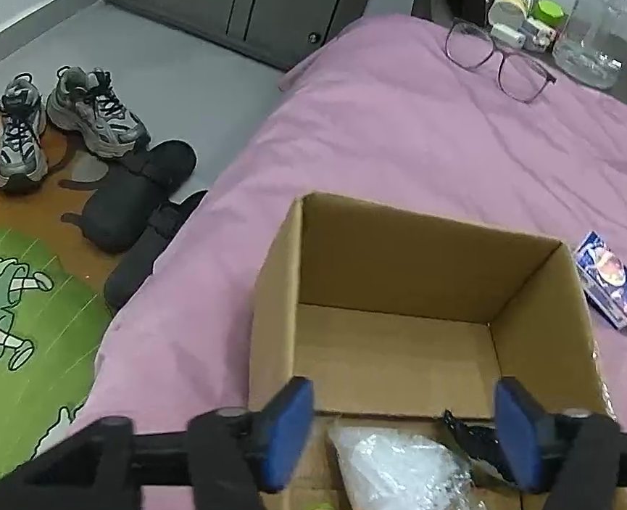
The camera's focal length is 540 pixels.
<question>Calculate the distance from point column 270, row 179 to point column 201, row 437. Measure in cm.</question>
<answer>My estimate is 30.9 cm.</answer>
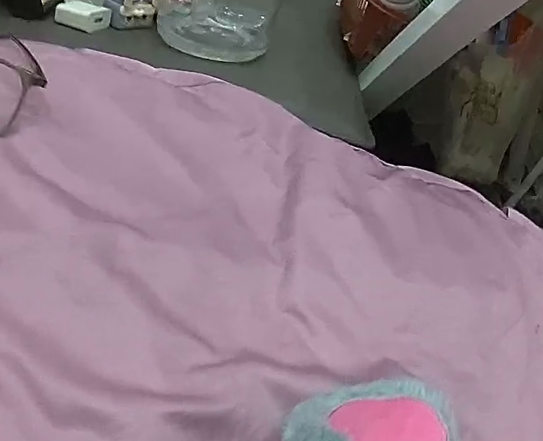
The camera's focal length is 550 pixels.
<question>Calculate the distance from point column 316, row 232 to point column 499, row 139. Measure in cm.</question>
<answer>My estimate is 53.6 cm.</answer>
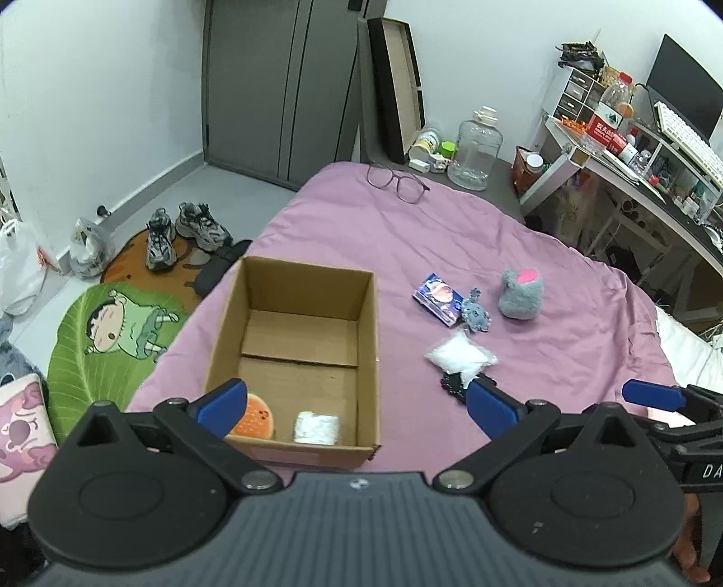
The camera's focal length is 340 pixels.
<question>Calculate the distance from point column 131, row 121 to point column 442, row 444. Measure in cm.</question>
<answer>My estimate is 142.2 cm.</answer>
